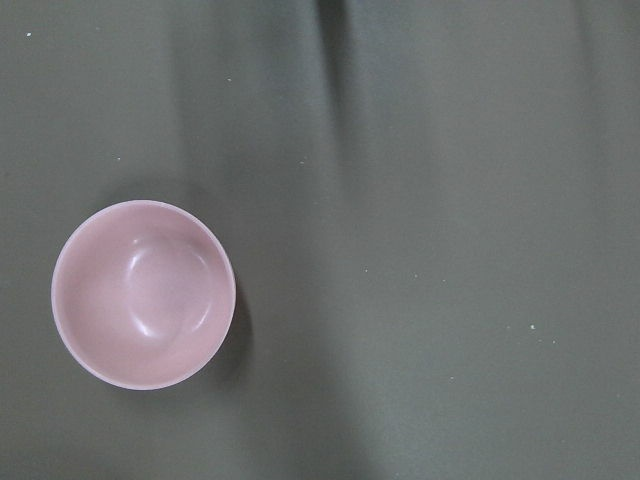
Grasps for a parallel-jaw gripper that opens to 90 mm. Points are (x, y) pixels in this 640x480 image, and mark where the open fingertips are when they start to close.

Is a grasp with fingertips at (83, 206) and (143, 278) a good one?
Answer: Yes

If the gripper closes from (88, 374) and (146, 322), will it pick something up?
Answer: Yes

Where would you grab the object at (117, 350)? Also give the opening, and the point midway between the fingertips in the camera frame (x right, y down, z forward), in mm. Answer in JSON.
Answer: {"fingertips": [[134, 192], [150, 257]], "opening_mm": 53, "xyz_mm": [-140, -11, 362]}

